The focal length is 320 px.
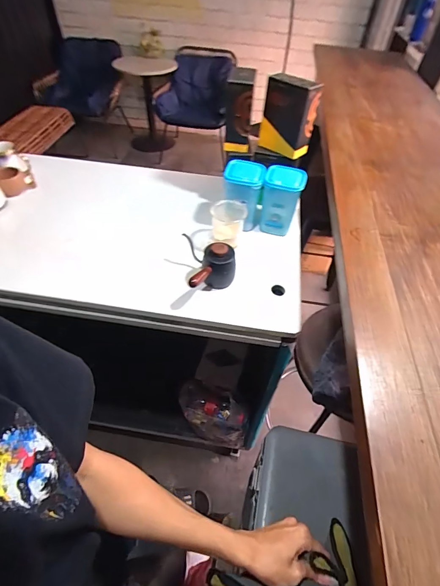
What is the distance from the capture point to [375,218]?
0.642 meters

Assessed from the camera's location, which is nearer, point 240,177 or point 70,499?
point 70,499

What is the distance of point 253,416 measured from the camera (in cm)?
103.4

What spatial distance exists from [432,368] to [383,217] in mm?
338

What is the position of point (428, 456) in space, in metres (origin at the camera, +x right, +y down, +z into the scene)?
(0.231, 0.181, 0.359)

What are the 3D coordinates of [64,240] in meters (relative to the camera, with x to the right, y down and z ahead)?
(-0.473, -0.159, 0.987)

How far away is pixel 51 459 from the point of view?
0.281 m

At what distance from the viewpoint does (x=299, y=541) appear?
41.1cm

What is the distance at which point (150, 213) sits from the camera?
3.456 feet

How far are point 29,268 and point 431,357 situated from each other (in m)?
0.975

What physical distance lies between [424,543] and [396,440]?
0.094 meters

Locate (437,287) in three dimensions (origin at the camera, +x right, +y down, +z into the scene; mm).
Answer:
(360, -9, 537)

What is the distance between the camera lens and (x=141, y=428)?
1.211m

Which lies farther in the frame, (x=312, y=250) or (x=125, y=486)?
(x=312, y=250)

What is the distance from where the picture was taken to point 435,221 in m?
0.646

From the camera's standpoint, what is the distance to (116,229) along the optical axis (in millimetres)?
1048

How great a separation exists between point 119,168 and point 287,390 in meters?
1.011

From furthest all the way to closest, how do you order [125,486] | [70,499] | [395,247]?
1. [395,247]
2. [125,486]
3. [70,499]

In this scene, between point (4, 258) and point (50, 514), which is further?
point (4, 258)

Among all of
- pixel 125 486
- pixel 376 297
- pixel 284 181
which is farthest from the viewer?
pixel 284 181

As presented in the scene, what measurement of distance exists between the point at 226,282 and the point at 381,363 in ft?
1.190

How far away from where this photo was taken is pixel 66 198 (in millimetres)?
1020

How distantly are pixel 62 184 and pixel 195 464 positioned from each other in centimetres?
113.7
